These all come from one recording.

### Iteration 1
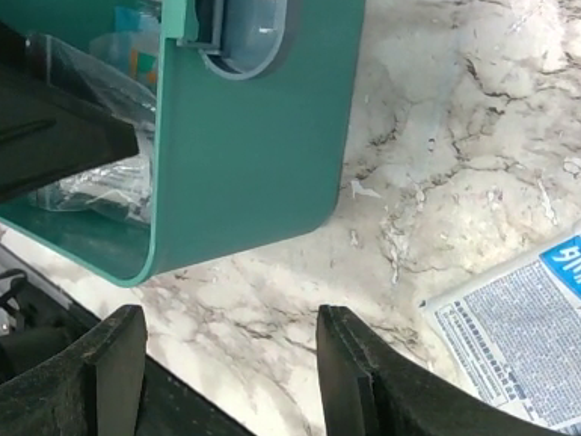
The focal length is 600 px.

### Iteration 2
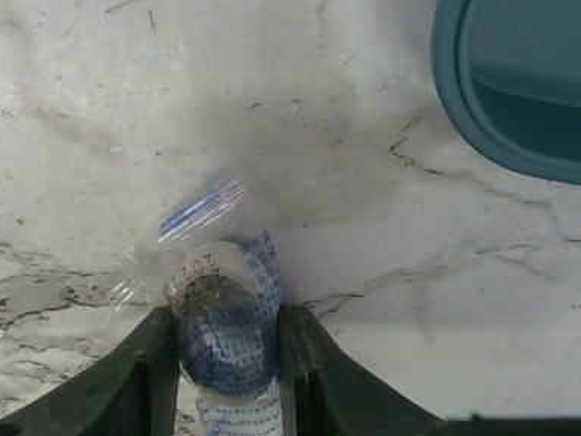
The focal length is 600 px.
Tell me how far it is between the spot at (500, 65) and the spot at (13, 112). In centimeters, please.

10.2

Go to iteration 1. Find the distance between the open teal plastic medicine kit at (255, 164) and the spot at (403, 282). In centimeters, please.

10.2

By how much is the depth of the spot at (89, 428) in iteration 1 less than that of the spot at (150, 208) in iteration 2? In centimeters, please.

4.8

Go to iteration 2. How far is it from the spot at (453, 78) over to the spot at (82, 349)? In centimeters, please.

12.4

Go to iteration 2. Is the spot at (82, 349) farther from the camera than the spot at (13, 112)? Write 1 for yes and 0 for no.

1

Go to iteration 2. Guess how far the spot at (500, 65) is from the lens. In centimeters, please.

11.7

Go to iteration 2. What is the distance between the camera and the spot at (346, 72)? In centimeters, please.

12.2

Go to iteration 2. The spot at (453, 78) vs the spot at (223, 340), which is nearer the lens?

spot at (453, 78)

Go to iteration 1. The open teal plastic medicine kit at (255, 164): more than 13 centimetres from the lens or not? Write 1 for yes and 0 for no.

1

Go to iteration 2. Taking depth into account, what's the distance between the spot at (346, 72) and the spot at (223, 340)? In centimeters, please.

6.3

